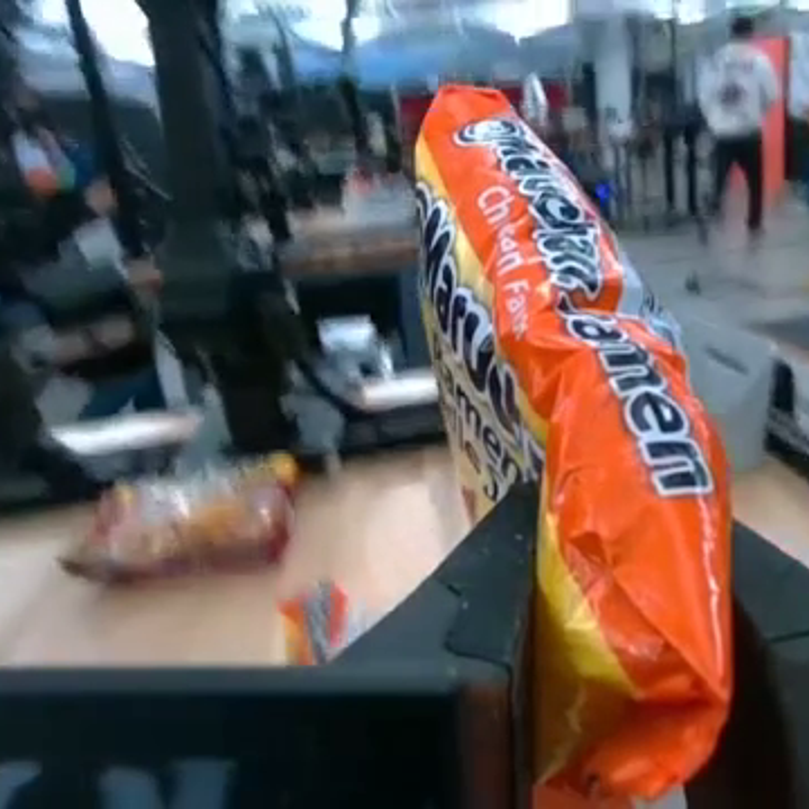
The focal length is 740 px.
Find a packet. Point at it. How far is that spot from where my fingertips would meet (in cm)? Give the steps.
Where the fingertips would meet: pixel (577, 526), depth ≈ 10.9 cm
Packet: pixel (203, 520), depth ≈ 44.5 cm
Ahead = object depth − fingertip depth = 44.5 − 10.9 = 33.6 cm
Right of the fingertips ≈ -19.5 cm
Down from the fingertips ≈ 5.3 cm
Distance = √(ahead² + right² + down²) = √(33.6² + (-19.5)² + 5.3²) = 39.2 cm
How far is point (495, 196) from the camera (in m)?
0.110
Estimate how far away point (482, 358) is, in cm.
10.2
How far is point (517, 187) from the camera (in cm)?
11.0
